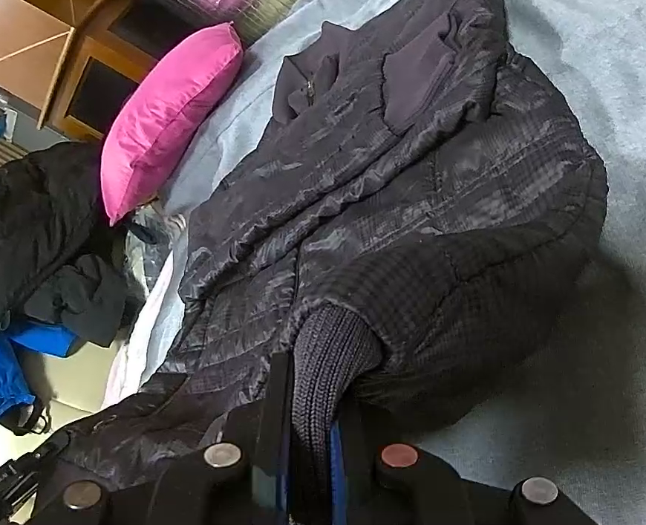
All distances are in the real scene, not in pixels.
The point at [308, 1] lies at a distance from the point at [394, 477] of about 78 cm.
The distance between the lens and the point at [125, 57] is 96 cm.
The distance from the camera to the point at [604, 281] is 21 cm.
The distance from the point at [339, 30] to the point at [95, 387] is 84 cm.
